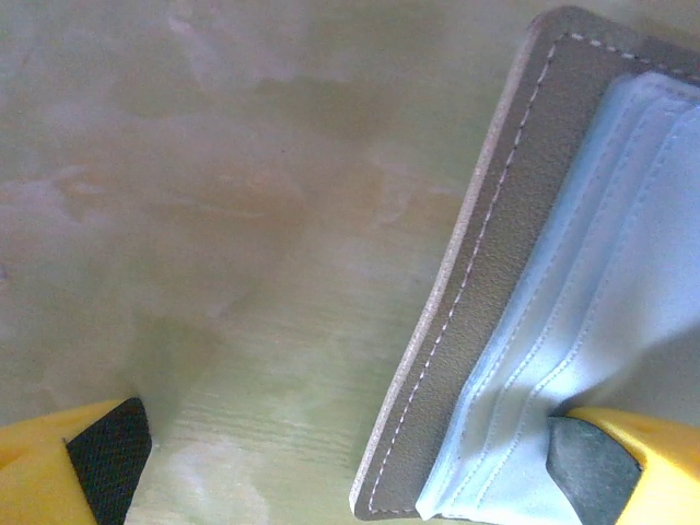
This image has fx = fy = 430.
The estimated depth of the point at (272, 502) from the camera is 10.4 centimeters.
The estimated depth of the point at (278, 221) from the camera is 7.6 centimeters.
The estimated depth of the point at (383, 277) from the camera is 8.1 centimeters.
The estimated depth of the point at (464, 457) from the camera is 9.0 centimeters.
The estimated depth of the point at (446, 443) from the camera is 9.0 centimeters.
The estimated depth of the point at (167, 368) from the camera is 8.8 centimeters.
